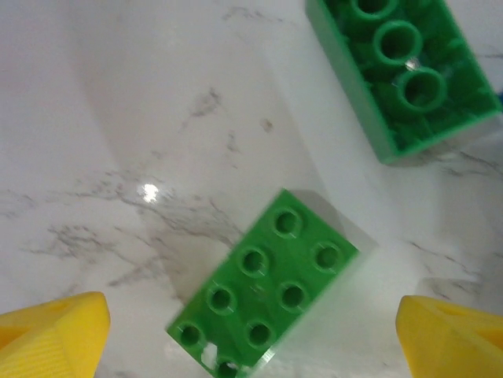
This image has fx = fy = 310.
<question>Sweeping the green lego at (416, 86) farther from the green two-by-four studded plastic brick at (291, 255): fingers go on which side of the green lego at (416, 86), left or right, in the camera view?</question>
<answer>left</answer>
<question>If an object at the centre and the green lego at (416, 86) were listed from right to left, would the green lego at (416, 86) be listed after or before the centre object?</question>
<answer>before</answer>
